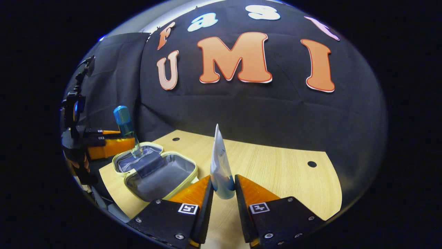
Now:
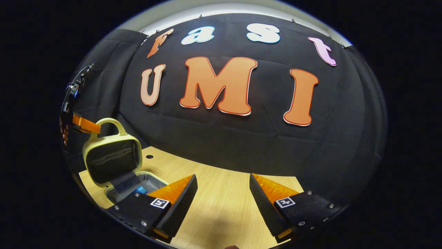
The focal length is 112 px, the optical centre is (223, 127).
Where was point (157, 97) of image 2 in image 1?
[176, 80]
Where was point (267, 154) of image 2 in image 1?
[295, 125]
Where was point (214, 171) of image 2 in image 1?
[243, 146]
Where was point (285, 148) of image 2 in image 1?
[312, 118]
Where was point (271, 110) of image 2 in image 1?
[292, 76]
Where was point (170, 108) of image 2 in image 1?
[191, 88]
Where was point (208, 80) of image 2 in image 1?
[224, 55]
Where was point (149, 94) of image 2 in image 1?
[168, 79]
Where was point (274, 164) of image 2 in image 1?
[303, 136]
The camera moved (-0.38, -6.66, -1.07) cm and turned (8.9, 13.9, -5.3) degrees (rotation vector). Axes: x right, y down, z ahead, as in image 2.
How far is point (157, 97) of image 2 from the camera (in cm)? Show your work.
In image 1: (176, 80)
Lens distortion: too large to triangulate
Depth by eye ≈ 56.2 cm
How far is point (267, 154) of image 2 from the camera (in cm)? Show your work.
In image 1: (295, 125)
Lens distortion: too large to triangulate
Depth by eye ≈ 51.6 cm
